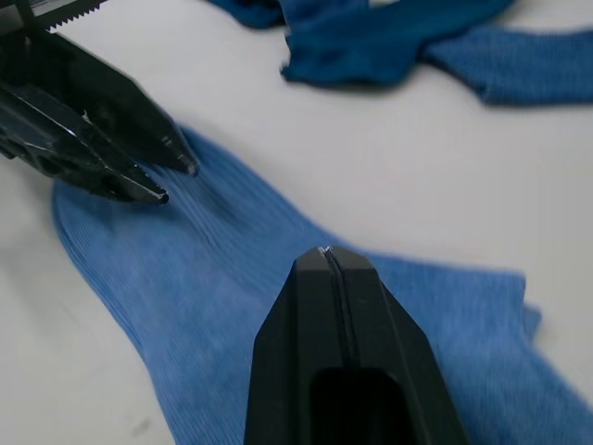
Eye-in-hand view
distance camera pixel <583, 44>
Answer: Somewhere near 19.8 cm.
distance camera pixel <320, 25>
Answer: Somewhere near 26.3 cm.
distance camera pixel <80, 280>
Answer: Somewhere near 13.8 cm.
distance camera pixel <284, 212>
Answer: Somewhere near 14.6 cm.
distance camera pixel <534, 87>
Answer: Somewhere near 18.4 cm.
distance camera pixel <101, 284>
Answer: Somewhere near 13.7 cm.
